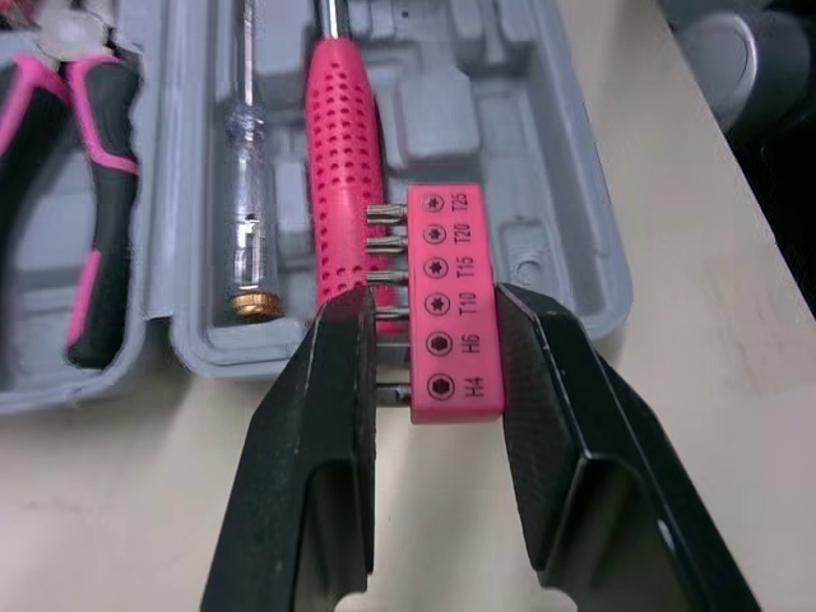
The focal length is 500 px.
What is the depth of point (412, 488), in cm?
13.7
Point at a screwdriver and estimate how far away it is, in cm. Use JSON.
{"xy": [245, 154], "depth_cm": 15.3}
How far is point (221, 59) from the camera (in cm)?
15.4
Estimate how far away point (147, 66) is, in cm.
14.9
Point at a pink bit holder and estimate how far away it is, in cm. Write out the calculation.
Position in the image: (451, 298)
Edge pixels: (409, 304), (493, 302)
Span in pixels = sqrt((493 - 409)^2 + (304 - 302)^2) = 84 px
Real span: about 1.6 cm
Depth = focal length * real span / span in pixels = 500 * 1.6 / 84 = 9.5 cm
